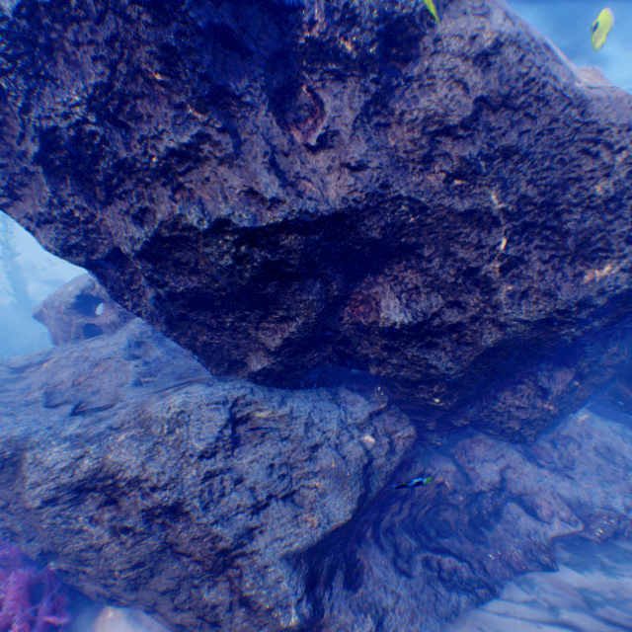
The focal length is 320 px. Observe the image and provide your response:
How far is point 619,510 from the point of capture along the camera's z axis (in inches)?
230

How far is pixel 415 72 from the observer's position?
345cm

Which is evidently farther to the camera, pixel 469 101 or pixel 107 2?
pixel 469 101

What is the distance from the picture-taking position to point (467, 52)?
130 inches

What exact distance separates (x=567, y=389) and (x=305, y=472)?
15.5 feet

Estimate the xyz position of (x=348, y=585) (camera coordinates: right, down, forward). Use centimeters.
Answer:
(46, 389, 457)

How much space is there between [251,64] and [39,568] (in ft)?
28.1

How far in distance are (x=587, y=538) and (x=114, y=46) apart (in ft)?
33.5

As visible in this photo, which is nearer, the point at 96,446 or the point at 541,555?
the point at 96,446

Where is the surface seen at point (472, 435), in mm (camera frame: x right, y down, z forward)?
(3372, 2585, 6809)

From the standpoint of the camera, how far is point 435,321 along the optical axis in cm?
397

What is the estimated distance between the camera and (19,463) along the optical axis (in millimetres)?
4402

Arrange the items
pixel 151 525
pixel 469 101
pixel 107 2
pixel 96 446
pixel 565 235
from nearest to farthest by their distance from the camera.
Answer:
1. pixel 107 2
2. pixel 469 101
3. pixel 565 235
4. pixel 151 525
5. pixel 96 446

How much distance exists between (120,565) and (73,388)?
2.78 m

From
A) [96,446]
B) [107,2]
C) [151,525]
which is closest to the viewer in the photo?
[107,2]

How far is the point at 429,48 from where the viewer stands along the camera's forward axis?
11.1 ft

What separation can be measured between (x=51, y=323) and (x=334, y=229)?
7966 mm

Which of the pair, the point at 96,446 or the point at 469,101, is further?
the point at 96,446

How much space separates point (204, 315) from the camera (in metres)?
4.14

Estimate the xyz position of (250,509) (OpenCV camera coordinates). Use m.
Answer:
(-0.85, 2.50, 4.09)

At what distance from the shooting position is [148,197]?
130 inches

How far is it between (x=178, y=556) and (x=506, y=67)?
678cm

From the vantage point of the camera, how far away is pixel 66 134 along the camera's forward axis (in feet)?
10.6
